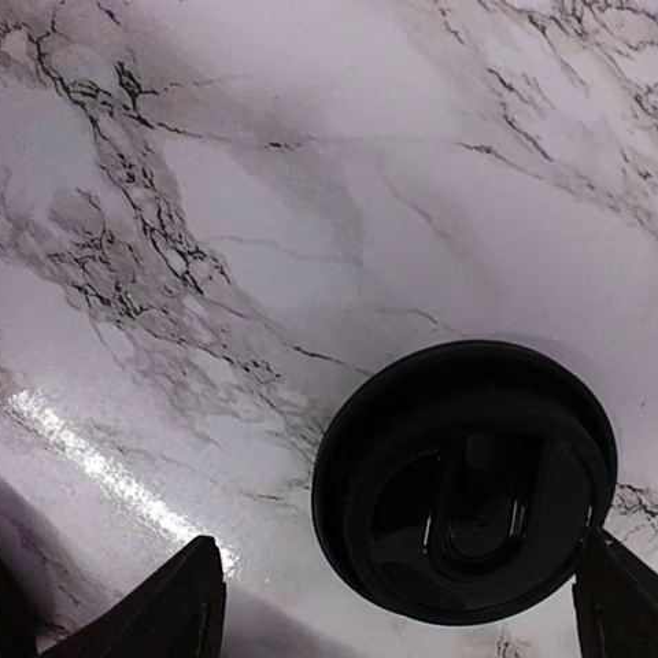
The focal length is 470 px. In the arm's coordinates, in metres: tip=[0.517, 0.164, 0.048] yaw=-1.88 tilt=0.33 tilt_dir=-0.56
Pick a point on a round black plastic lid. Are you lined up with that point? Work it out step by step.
Round black plastic lid: pixel (466, 466)
Where the gripper would land: (394, 525)
Offset right in the image ≈ 0.018 m
Offset up in the image ≈ 0.015 m
Image right, in the arm's axes = (cos(yaw), sin(yaw)) = (cos(-1.88), sin(-1.88)) = (-0.304, -0.953)
Image up, in the arm's axes = (-sin(yaw), cos(yaw)) = (0.953, -0.304)
Move = offset right × image right + offset up × image up = 0.018 × (-0.304, -0.953) + 0.015 × (0.953, -0.304) = (0.009, -0.022) m
New position = tip + move = (0.517, 0.164) + (0.009, -0.022) = (0.526, 0.142) m
Length of the move = √(0.009² + (-0.022)²) = 0.024 m
Lined up (within 0.02 m)? 0.024 ≥ 0.02, so no
